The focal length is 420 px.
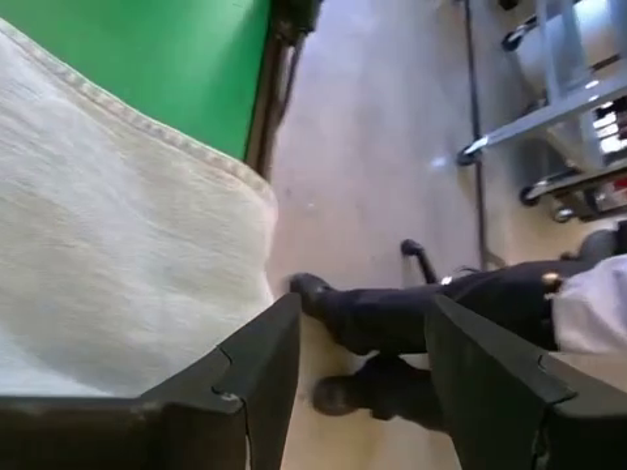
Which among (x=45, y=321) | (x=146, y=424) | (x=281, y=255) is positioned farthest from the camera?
(x=281, y=255)

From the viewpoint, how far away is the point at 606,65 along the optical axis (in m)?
2.260

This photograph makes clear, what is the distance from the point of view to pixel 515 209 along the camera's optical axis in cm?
239.2

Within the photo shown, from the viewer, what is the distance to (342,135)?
163.8cm

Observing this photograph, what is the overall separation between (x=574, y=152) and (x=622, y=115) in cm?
48.5

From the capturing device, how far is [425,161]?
194.9cm

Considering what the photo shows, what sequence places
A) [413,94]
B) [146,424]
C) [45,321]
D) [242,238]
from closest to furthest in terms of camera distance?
[146,424]
[45,321]
[242,238]
[413,94]

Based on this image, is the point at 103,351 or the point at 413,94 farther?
the point at 413,94

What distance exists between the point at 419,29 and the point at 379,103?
70.4 centimetres

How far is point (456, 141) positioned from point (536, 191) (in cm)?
65.7

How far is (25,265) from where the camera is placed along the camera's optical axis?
188 mm

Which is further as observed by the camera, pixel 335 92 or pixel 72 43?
pixel 335 92

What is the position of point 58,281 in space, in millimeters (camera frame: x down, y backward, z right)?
(22, -194, -119)

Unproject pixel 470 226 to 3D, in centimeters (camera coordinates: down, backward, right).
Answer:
(-4.1, -205.6, 76.4)

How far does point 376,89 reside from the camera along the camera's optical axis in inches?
72.92

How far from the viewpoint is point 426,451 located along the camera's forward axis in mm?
1505

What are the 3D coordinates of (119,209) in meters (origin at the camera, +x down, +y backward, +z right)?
(-0.013, -0.219, -0.101)

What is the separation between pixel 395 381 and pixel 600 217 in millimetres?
2170

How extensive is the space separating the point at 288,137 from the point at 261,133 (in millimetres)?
1197

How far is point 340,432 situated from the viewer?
1.285 m

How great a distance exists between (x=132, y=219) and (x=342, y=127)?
1501 mm

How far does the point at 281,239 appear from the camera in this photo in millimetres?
1332

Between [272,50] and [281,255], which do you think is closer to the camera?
[272,50]
